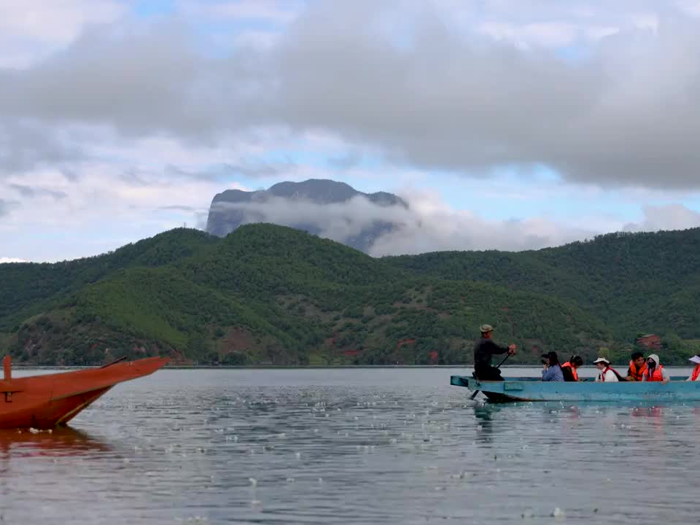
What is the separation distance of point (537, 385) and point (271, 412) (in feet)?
30.4

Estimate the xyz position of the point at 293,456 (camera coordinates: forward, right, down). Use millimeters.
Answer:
(24757, -1152, 3963)

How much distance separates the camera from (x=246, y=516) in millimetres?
16708

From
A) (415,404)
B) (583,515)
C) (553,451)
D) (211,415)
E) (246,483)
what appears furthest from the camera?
(415,404)

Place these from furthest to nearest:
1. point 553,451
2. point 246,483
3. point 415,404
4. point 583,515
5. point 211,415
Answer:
1. point 415,404
2. point 211,415
3. point 553,451
4. point 246,483
5. point 583,515

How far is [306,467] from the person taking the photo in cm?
2282

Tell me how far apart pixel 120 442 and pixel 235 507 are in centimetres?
1144

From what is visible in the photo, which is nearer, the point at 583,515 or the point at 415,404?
the point at 583,515

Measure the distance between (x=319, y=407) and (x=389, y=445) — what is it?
1713 cm

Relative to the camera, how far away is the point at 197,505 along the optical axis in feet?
58.1

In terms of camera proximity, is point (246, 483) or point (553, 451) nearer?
point (246, 483)

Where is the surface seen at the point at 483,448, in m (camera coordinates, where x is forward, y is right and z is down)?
(26.45, 2.91, 4.04)

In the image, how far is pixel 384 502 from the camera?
712 inches

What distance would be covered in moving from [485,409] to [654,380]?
6.58m

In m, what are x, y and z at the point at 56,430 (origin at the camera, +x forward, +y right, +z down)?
(32.31, -7.82, 4.48)

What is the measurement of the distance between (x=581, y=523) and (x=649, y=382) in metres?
26.7

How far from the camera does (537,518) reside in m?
16.5

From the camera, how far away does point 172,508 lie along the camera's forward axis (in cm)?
1743

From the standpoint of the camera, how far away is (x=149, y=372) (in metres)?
32.4

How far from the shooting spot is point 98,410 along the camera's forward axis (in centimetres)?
4340

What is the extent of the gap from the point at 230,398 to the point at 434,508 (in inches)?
1481

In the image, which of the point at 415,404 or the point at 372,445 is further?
the point at 415,404

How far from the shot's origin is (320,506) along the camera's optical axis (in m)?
17.7
